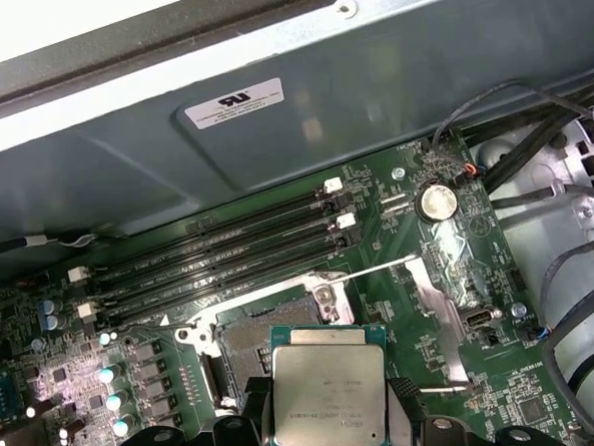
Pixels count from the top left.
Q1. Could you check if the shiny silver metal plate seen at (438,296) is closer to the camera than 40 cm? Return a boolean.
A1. True

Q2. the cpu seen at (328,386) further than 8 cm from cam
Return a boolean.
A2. True

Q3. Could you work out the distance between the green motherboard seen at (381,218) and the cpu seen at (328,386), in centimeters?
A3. ~10.7 cm

